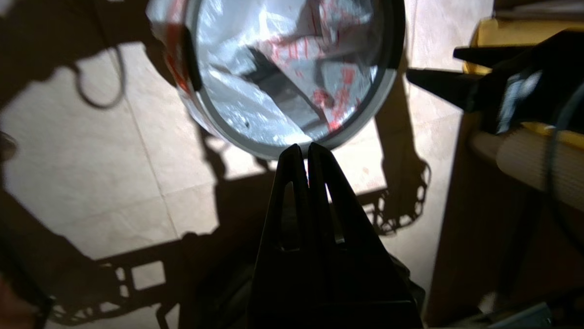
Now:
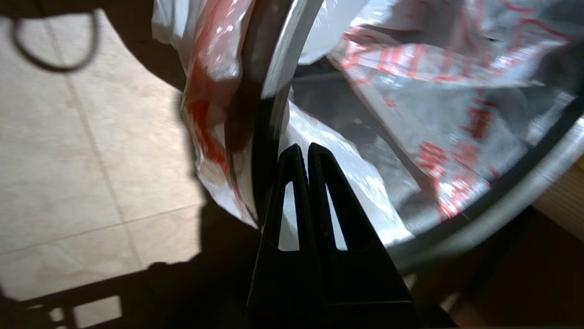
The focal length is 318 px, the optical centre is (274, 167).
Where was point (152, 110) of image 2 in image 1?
[174, 112]
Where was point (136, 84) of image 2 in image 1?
[163, 96]
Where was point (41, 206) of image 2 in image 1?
[110, 182]
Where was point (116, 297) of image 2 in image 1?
[160, 263]
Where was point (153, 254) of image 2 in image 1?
[185, 224]
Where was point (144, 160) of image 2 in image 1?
[172, 147]
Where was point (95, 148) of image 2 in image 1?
[141, 139]
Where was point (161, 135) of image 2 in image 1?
[181, 129]
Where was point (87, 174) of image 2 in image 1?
[137, 158]
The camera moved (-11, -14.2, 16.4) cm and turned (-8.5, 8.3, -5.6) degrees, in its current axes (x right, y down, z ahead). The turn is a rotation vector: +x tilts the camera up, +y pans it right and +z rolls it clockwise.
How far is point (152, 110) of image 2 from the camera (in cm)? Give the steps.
In image 1: (174, 112)
Lens distortion: small
With the camera's turn undone = (174, 112) rotated by (8.5, -8.3, 5.6) degrees = (124, 44)
Disparity in y = 44 - 110 = -66 px
Pixels from centre = 44 - 167 = -123 px
Depth = (focal length · move down - pixels from centre · move ahead) / disparity = (318 · (-14.2) - (-123) · 16.4) / (-66) = (-4515.6 - (-2017.2)) / (-66) = -2498.4 / (-66) = 37.9 cm
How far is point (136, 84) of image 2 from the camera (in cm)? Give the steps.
In image 1: (163, 96)
Lens distortion: small
With the camera's turn undone = (163, 96) rotated by (8.5, -8.3, 5.6) degrees = (112, 23)
Disparity in y = 23 - 84 = -61 px
Pixels from centre = 23 - 167 = -144 px
Depth = (focal length · move down - pixels from centre · move ahead) / disparity = (318 · (-14.2) - (-144) · 16.4) / (-61) = (-4515.6 - (-2361.6)) / (-61) = -2154 / (-61) = 35.3 cm
